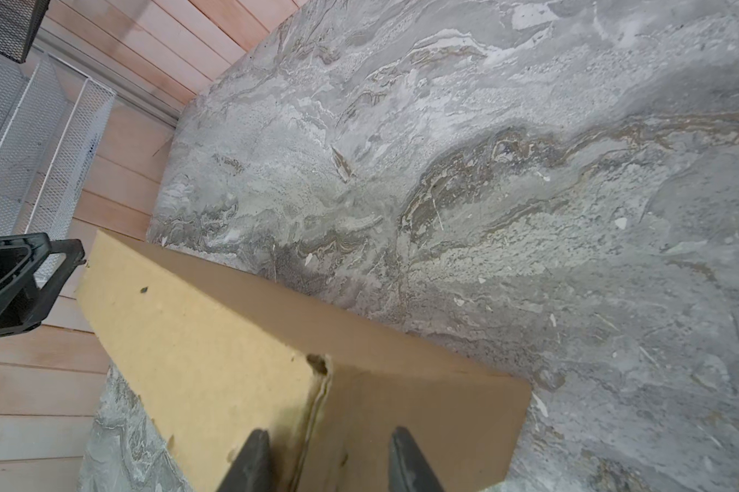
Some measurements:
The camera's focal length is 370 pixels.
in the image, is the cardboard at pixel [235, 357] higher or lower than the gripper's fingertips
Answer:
higher
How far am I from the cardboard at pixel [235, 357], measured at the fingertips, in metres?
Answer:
0.035 m
